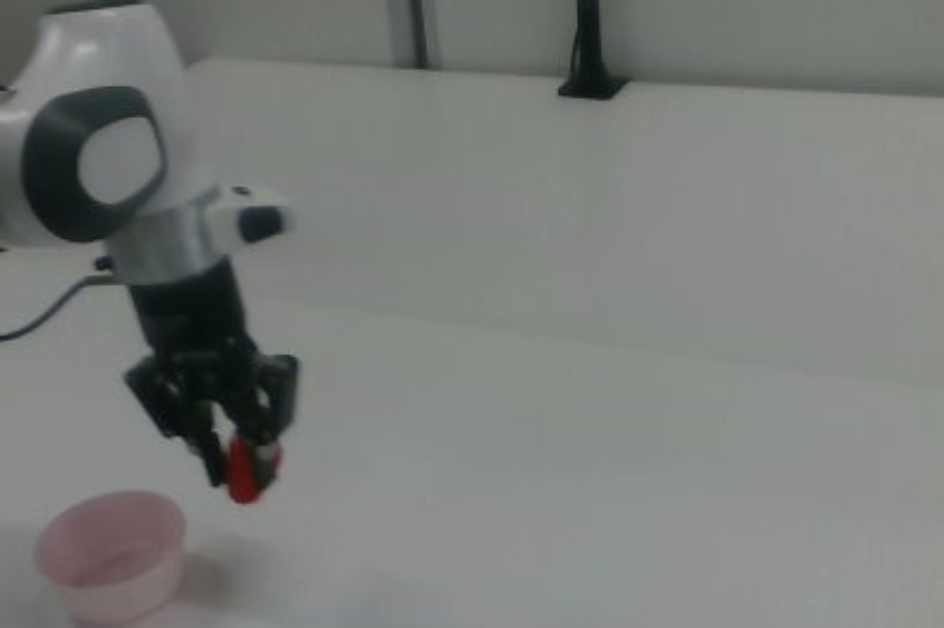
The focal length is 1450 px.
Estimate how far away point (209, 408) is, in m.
1.070
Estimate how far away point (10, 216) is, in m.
0.863
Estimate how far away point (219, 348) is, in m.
1.012
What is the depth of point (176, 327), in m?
0.986
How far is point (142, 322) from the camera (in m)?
1.000
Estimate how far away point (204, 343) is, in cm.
99.3
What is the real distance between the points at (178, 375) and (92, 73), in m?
0.234
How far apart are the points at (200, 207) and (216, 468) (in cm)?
21.7
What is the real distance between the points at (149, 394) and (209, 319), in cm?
10.2
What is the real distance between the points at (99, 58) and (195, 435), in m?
0.293
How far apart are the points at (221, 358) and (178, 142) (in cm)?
15.8
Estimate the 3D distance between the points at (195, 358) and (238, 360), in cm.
3.6
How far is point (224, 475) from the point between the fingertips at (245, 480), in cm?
2.0
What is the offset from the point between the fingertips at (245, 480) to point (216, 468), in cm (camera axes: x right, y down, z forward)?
-2.1, -0.9, 0.1
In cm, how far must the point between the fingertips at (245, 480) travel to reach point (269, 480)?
2.8
